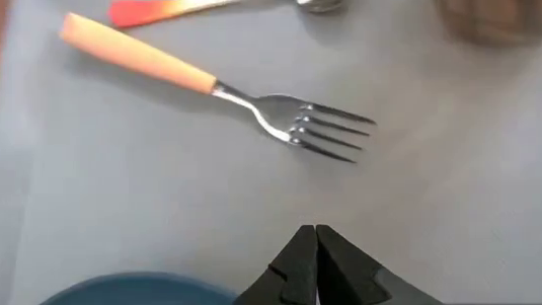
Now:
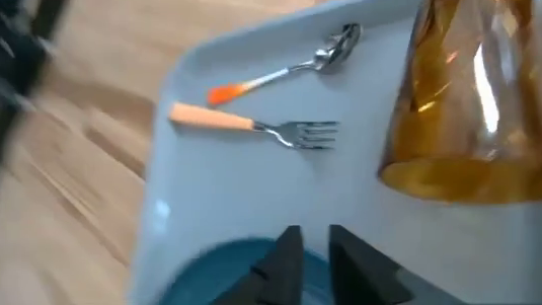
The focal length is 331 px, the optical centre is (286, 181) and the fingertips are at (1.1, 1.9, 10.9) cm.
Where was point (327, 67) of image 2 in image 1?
[317, 3]
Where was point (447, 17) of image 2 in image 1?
out of view
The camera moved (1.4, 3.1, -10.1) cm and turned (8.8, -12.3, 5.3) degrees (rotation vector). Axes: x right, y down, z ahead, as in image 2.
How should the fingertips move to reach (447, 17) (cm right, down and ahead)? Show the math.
In image 1: out of view, so can't triangulate
Depth by eye ≈ 12.7 cm
Right of the camera ≈ 6.3 cm
Down from the camera ≈ -6.4 cm
From the fingertips = (right, down, depth) - fingertips = (6.3, -6.4, 12.7) - (1.1, 1.9, 10.9) = (5.2, -8.3, 1.8) cm
Between the fingers? no
